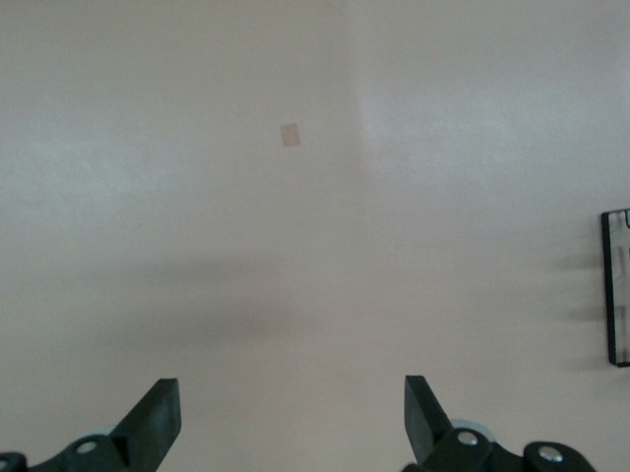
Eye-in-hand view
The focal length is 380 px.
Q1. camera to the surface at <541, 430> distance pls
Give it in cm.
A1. Roughly 56.7 centimeters

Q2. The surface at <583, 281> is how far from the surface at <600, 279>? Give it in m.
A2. Roughly 0.025 meters

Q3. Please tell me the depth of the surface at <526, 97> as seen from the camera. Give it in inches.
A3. Roughly 20.2 inches

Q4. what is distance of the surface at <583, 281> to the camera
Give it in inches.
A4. Roughly 21.3 inches

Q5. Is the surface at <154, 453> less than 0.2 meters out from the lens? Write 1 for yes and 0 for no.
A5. 1

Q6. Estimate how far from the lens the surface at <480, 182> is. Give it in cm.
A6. Roughly 52.9 centimeters

